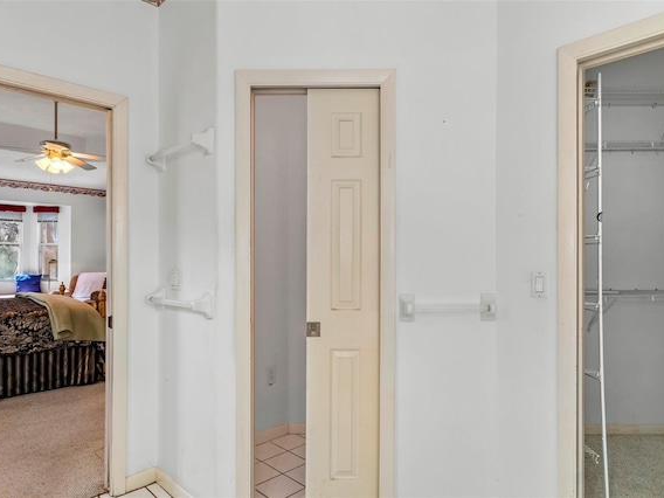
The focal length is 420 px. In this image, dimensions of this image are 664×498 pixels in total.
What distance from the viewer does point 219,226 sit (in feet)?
6.19

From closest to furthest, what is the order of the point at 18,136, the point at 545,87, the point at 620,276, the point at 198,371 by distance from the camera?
the point at 545,87
the point at 198,371
the point at 620,276
the point at 18,136

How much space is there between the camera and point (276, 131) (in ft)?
9.16

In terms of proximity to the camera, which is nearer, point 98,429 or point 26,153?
point 98,429

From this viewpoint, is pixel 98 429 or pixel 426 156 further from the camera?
pixel 98 429

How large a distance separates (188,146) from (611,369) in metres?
2.97

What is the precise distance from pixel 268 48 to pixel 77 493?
2415mm

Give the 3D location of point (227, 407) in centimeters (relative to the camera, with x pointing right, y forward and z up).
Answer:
(-47, 189, -71)

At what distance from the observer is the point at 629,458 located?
247 centimetres

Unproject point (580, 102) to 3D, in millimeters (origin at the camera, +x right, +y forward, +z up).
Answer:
(990, 1646, 585)

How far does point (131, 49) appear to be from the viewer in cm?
218

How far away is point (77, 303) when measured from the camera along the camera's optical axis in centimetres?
426

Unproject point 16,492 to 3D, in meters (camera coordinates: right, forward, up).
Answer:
(-1.65, 2.22, -1.28)

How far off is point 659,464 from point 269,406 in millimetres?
2381

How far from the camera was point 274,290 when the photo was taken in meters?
2.84

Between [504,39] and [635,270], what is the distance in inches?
76.5

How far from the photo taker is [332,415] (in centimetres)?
193

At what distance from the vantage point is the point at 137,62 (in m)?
2.20

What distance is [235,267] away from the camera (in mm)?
1873

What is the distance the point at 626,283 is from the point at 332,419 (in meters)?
2.22

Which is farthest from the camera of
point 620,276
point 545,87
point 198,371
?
point 620,276

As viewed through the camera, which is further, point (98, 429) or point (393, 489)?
point (98, 429)

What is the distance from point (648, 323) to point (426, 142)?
7.21 ft
